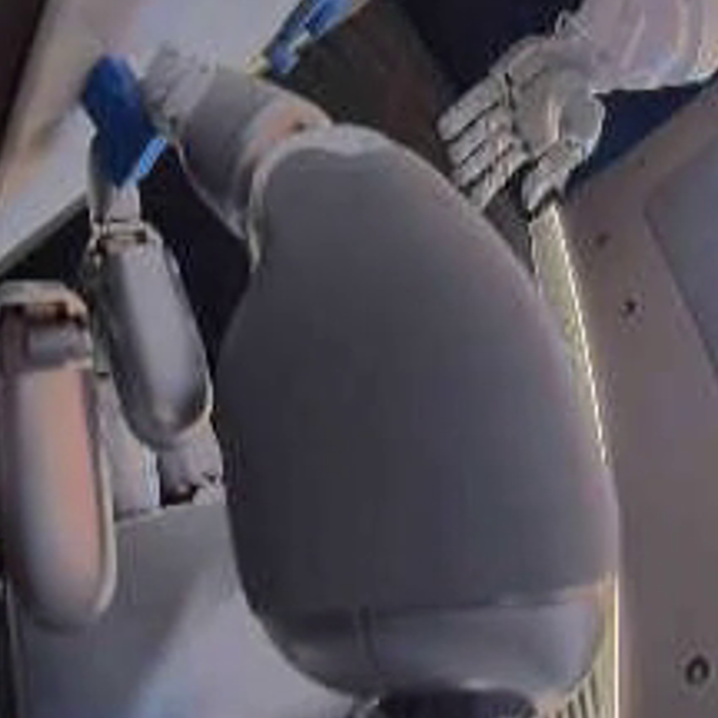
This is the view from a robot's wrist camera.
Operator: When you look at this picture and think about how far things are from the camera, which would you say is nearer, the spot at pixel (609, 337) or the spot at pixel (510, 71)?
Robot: spot at pixel (510, 71)
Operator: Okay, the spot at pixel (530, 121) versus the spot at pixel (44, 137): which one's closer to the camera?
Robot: spot at pixel (44, 137)
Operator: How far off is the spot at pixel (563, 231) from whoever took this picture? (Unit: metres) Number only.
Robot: 2.97
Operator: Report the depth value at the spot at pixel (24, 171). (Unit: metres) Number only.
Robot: 0.10
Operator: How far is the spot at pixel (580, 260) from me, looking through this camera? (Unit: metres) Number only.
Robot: 2.70
